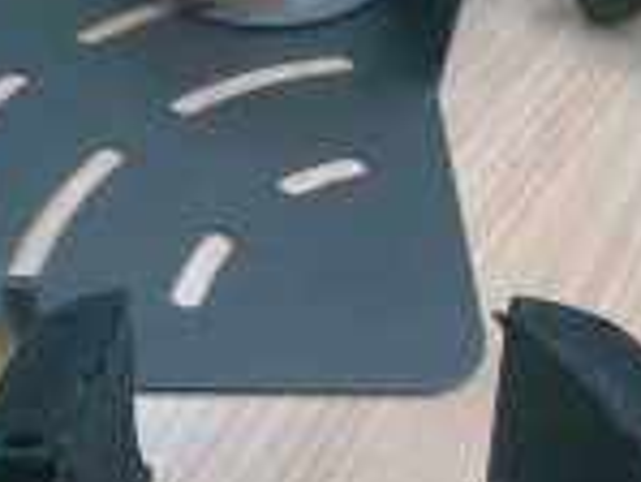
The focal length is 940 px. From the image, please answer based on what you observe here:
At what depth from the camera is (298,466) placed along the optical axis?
0.650 feet

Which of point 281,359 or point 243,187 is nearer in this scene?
point 281,359

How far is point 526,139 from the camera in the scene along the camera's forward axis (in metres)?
0.27

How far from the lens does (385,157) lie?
0.26 meters

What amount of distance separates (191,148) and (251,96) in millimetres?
27

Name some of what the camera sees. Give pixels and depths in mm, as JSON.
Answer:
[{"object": "rack", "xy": [247, 213], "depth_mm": 240}]

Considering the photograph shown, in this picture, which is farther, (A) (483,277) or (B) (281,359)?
(A) (483,277)

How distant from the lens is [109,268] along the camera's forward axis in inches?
8.78

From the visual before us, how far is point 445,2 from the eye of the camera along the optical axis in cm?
27.2

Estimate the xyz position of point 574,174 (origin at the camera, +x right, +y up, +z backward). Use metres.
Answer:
(0.069, 0.018, -0.266)

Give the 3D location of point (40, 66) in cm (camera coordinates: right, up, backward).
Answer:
(-8.0, 4.9, -26.5)

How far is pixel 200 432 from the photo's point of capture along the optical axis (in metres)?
0.20

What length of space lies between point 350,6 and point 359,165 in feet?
0.20

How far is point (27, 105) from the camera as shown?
0.26 metres

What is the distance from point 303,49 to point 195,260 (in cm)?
8.5

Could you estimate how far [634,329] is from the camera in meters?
0.23

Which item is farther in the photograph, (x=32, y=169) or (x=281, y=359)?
(x=32, y=169)

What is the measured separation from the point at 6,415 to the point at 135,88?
0.20 m
